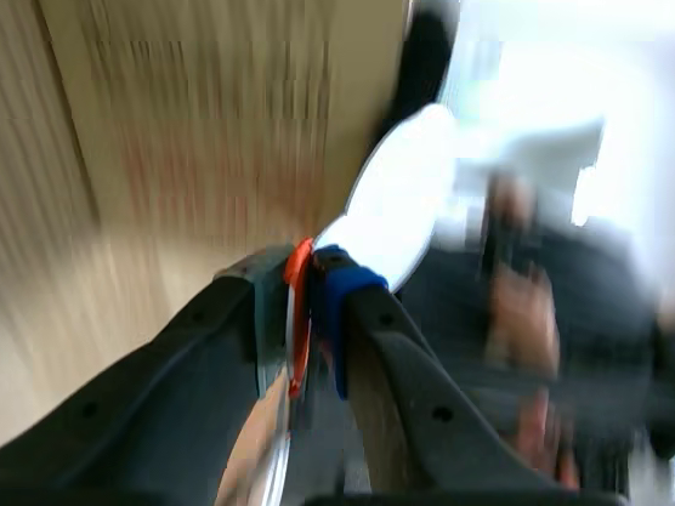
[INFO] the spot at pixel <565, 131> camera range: 253.8 centimeters
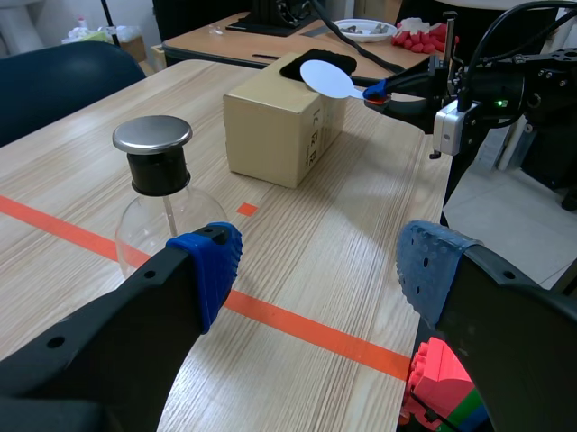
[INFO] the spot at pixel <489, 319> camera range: 9.1 centimeters
